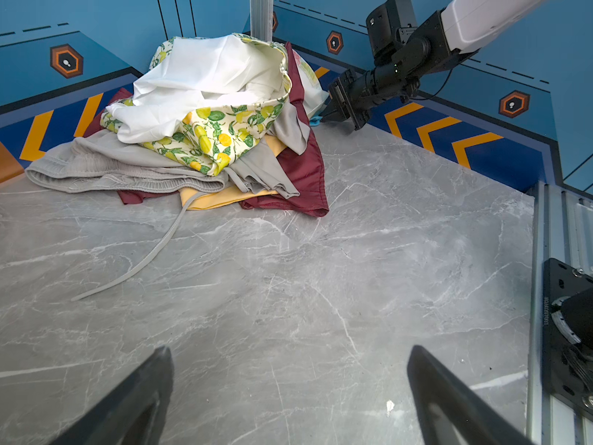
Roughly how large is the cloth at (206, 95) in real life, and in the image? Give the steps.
Real size ≈ 22.2 cm
Edge pixels: (158, 152), (256, 39)
Size in pixels = √((256 - 158)² + (152 - 39)²) = 150 px
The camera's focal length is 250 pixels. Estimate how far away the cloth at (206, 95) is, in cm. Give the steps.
Distance = focal length · real size / size in pixels = 250 · 22.2 / 150 = 37.0 cm
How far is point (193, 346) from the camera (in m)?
0.267
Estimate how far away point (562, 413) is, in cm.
26.3
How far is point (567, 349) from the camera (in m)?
0.293
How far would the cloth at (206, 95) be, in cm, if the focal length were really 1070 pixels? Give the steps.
Distance = focal length · real size / size in pixels = 1070 · 22.2 / 150 = 158.4 cm
